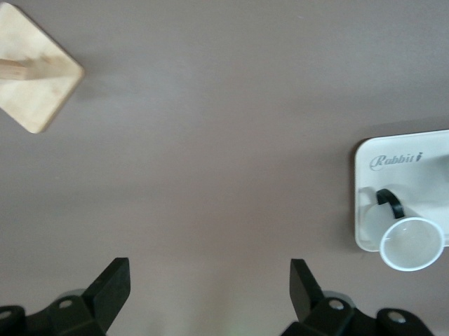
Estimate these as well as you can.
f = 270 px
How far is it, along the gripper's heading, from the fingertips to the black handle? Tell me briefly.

28.2 cm along the approach axis.

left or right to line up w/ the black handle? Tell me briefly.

Right!

